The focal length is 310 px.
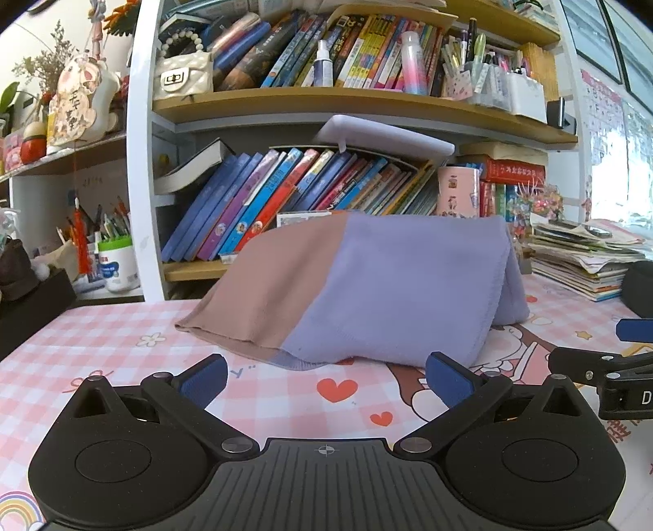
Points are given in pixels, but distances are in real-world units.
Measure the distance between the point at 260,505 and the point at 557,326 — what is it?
0.41 metres

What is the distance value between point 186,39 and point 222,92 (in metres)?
0.15

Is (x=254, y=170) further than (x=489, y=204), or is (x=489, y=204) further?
(x=489, y=204)

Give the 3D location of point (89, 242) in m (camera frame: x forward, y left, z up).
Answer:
(0.546, 0.553, 0.092)

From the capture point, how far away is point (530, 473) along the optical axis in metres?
0.04

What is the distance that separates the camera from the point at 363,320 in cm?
27.6

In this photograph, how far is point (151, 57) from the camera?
32.7 cm

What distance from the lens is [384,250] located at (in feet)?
1.07

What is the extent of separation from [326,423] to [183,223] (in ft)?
1.47

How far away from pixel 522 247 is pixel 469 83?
0.34 meters

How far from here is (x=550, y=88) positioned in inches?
19.38

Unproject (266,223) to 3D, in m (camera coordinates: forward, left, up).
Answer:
(0.521, 0.108, 0.102)

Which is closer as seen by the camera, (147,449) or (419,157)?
(147,449)

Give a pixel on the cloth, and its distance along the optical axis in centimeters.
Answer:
[367, 286], 30.7 centimeters

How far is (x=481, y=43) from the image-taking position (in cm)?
38.2

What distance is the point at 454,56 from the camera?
44.3 centimetres

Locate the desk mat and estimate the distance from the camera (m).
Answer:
[101, 339], 0.312 m

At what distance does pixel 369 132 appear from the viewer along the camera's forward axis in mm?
412

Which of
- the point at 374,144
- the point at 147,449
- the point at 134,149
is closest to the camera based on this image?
the point at 147,449
